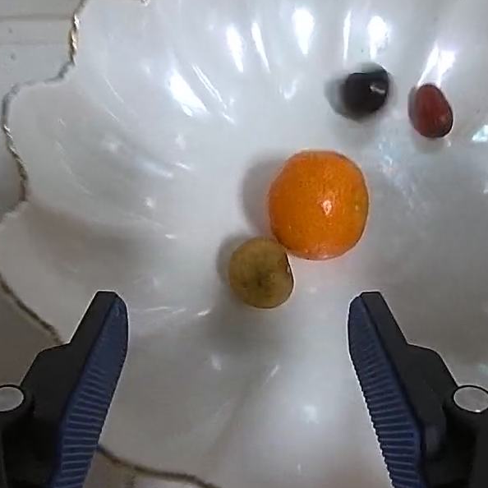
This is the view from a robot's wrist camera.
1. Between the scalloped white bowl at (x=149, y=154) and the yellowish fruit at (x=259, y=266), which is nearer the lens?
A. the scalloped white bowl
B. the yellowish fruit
B. the yellowish fruit
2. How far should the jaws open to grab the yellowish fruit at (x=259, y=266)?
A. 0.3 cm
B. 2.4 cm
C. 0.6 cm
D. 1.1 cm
B. 2.4 cm
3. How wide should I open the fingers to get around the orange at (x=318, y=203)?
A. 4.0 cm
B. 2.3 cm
A. 4.0 cm
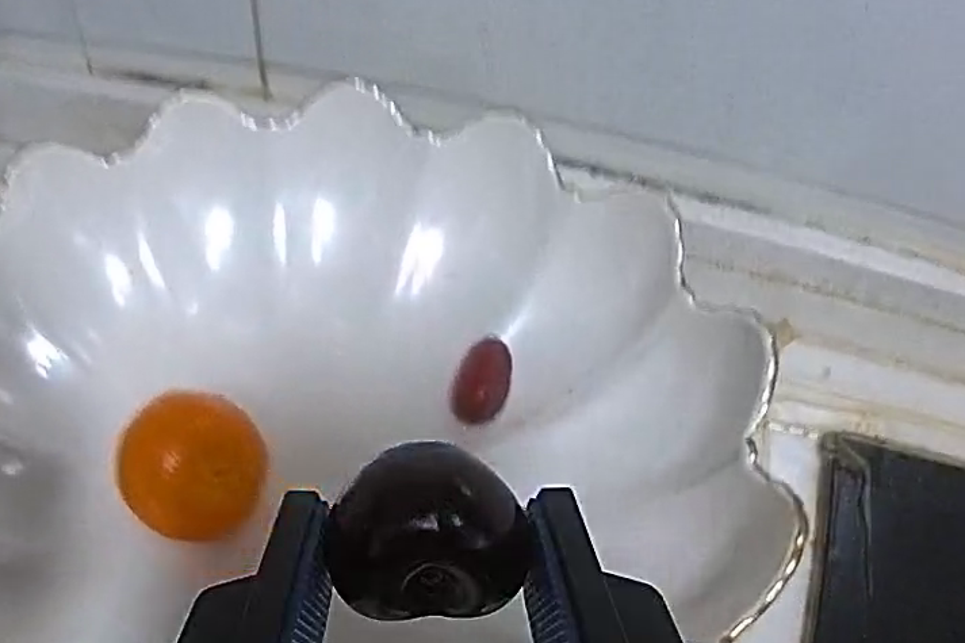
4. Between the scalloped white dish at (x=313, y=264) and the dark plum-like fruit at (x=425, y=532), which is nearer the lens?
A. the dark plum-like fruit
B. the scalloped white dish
A. the dark plum-like fruit
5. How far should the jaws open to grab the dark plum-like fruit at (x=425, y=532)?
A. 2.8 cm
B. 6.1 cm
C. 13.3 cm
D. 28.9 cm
A. 2.8 cm
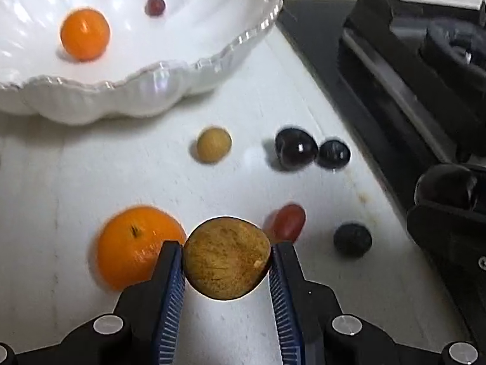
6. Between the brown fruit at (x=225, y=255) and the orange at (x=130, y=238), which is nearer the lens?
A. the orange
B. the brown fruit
B. the brown fruit
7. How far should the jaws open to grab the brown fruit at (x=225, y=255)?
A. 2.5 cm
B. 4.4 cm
A. 2.5 cm
